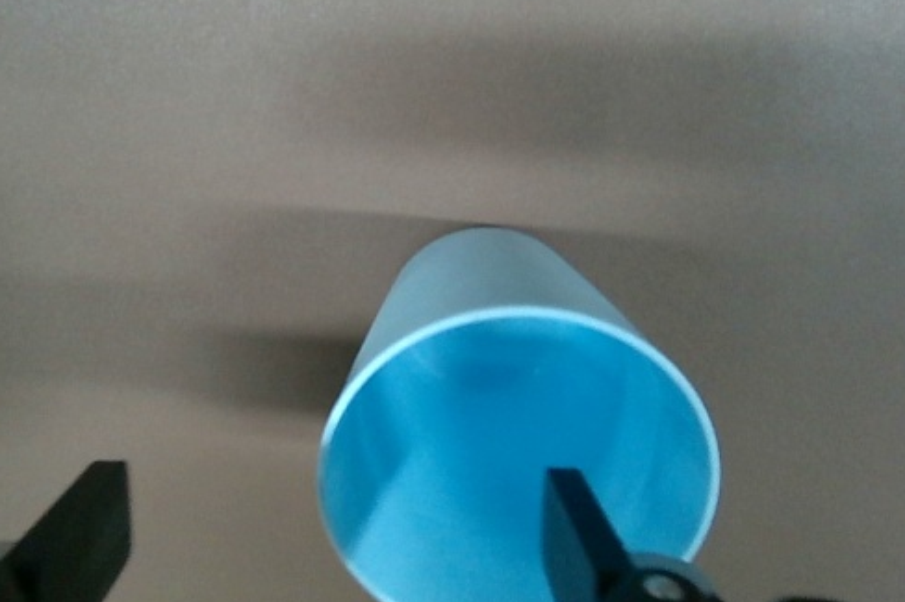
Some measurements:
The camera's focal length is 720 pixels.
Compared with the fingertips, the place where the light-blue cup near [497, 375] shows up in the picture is higher.
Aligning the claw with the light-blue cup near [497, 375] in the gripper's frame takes 4.6 cm right and 1.4 cm up.
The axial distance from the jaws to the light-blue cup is 6.0 cm.
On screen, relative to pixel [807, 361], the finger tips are lower.
